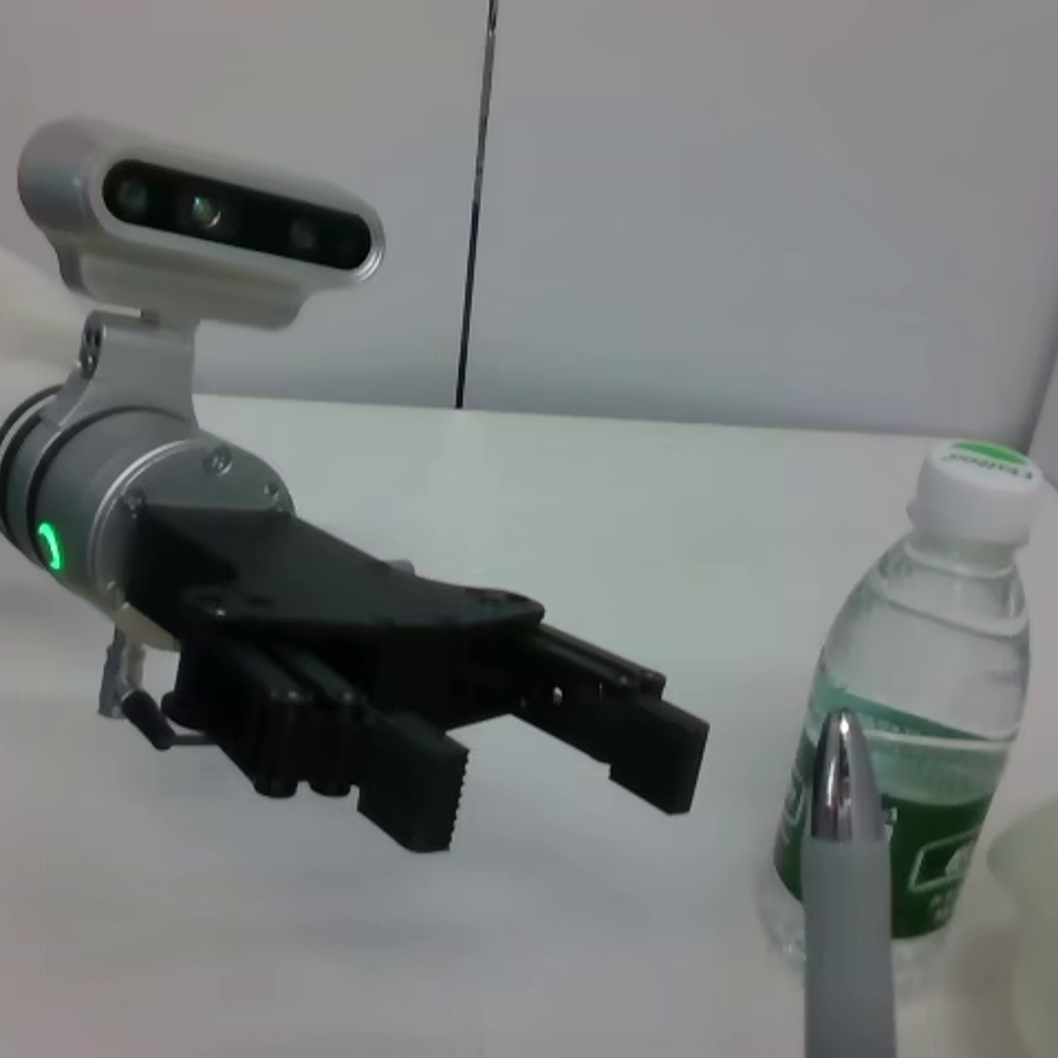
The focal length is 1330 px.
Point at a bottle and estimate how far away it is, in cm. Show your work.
Position in the image: (924, 655)
Edges: (815, 682), (1017, 733)
Span in the image = √((1017 - 815)² + (733 - 682)²) = 208 px
Physical span ≈ 5.9 cm
Distance = focal length × physical span / span in the image = 1330 × 5.9 / 208 = 37.7 cm
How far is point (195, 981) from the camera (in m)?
0.41
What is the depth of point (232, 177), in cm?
31.9
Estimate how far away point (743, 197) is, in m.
0.78
